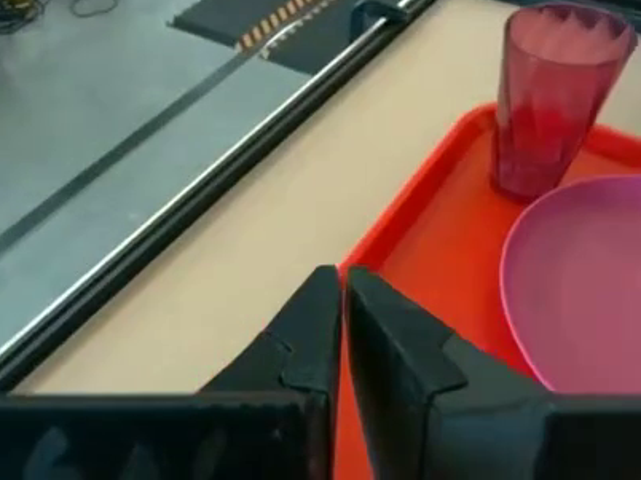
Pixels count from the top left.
how far ahead of the gripper tips is the tray located at (429, 246) along its axis
[1] 0.33 metres [2] 0.60 metres
[1] 0.33 metres
Q: how far are the fingertips from the cup located at (568, 42)?
[1] 0.40 metres [2] 0.21 metres
[1] 0.40 metres
Is the tray located at (429, 246) right of the gripper or left of it?
[1] left [2] right
[2] right
